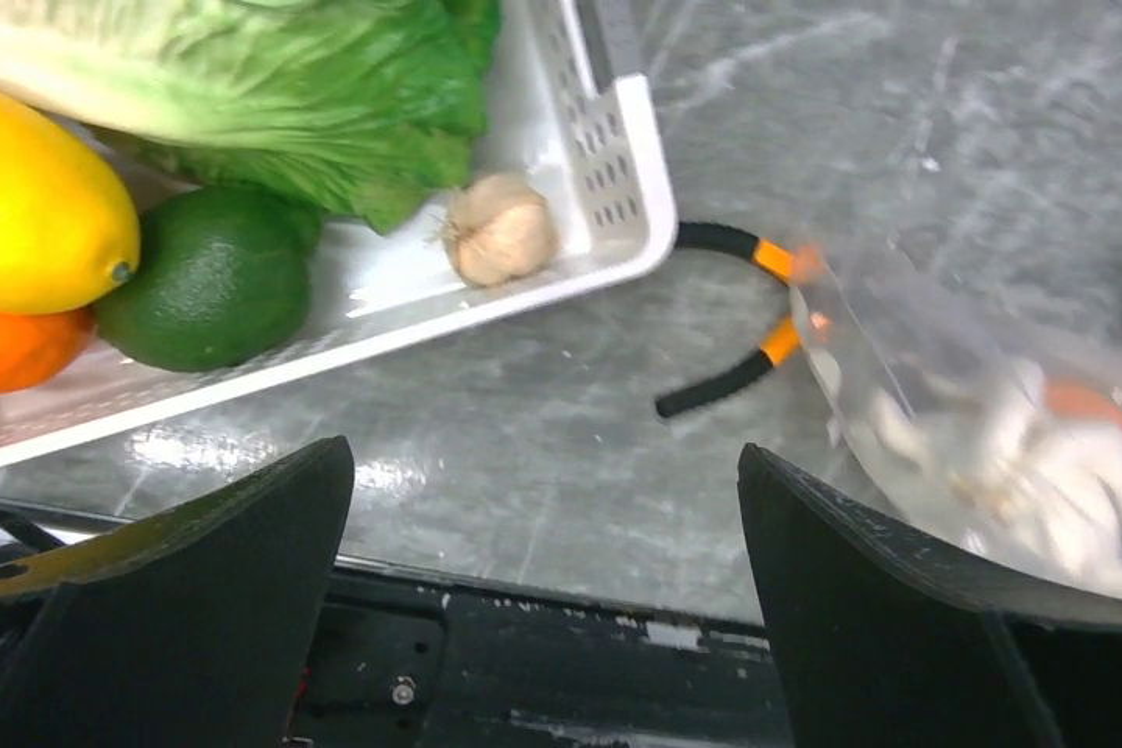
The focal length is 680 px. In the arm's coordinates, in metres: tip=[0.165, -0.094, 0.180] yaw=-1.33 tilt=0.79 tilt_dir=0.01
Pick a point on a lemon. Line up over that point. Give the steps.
Lemon: at (25, 214)
Going straight down, the gripper lands at: (477, 371)
Error right in the picture ≈ -0.131 m
Error up in the picture ≈ 0.056 m
Picture right, in the arm's axes = (cos(yaw), sin(yaw)) = (cos(-1.33), sin(-1.33)) = (0.238, -0.971)
Picture up, in the arm's axes = (-sin(yaw), cos(yaw)) = (0.971, 0.238)
Move = error right × picture right + error up × picture up = -0.131 × (0.238, -0.971) + 0.056 × (0.971, 0.238) = (0.023, 0.141) m
Goal = tip + move = (0.165, -0.094) + (0.023, 0.141) = (0.188, 0.047) m
Distance to move = √(0.023² + 0.141²) = 0.143 m
Lined up to begin with (within 0.02 m)? 0.143 ≥ 0.02, so no
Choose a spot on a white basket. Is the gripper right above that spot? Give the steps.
White basket: at (571, 133)
Going straight down, the gripper lands at: (477, 371)
Error right in the picture ≈ 0.038 m
Error up in the picture ≈ 0.105 m
Picture right, in the arm's axes = (cos(yaw), sin(yaw)) = (cos(-1.33), sin(-1.33)) = (0.238, -0.971)
Picture up, in the arm's axes = (-sin(yaw), cos(yaw)) = (0.971, 0.238)
Move = error right × picture right + error up × picture up = 0.038 × (0.238, -0.971) + 0.105 × (0.971, 0.238) = (0.111, -0.012) m
Goal = tip + move = (0.165, -0.094) + (0.111, -0.012) = (0.276, -0.106) m
Distance to move = √(0.111² + (-0.012)²) = 0.112 m
Lined up (within 0.02 m)? 0.112 ≥ 0.02, so no
